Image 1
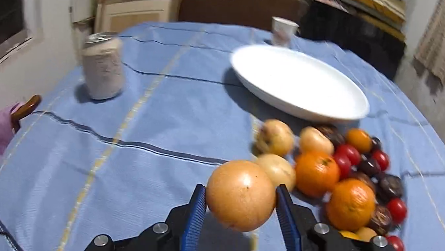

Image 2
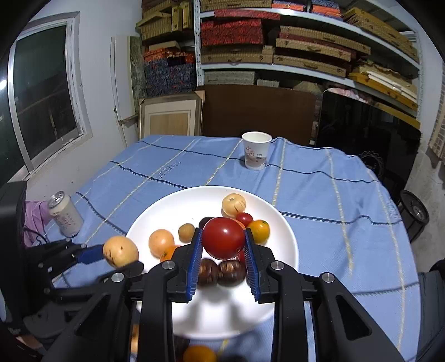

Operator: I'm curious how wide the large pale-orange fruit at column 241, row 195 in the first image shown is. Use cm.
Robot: approx. 3.8 centimetres
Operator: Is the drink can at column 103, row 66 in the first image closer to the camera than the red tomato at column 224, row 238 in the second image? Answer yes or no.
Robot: no
